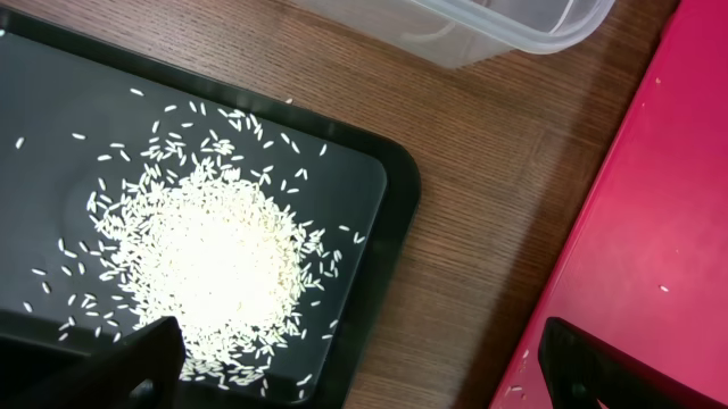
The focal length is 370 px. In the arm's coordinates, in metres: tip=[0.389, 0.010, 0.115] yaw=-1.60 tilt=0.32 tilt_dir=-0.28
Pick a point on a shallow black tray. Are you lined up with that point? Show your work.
Shallow black tray: pixel (385, 157)
Going straight down, the gripper lands at: (345, 232)
Offset right in the picture ≈ 0.022 m
Offset up in the picture ≈ 0.043 m
Picture right, in the arm's axes = (cos(yaw), sin(yaw)) = (cos(-1.60), sin(-1.60)) = (-0.029, -1.000)
Picture up, in the arm's axes = (-sin(yaw), cos(yaw)) = (1.000, -0.029)
Move = offset right × picture right + offset up × picture up = 0.022 × (-0.029, -1.000) + 0.043 × (1.000, -0.029) = (0.042, -0.023) m
Goal = tip + move = (0.389, 0.010) + (0.042, -0.023) = (0.431, -0.013) m
Length of the move = √(0.042² + (-0.023)²) = 0.048 m
Lined up (within 0.02 m)? 0.048 ≥ 0.02, so no
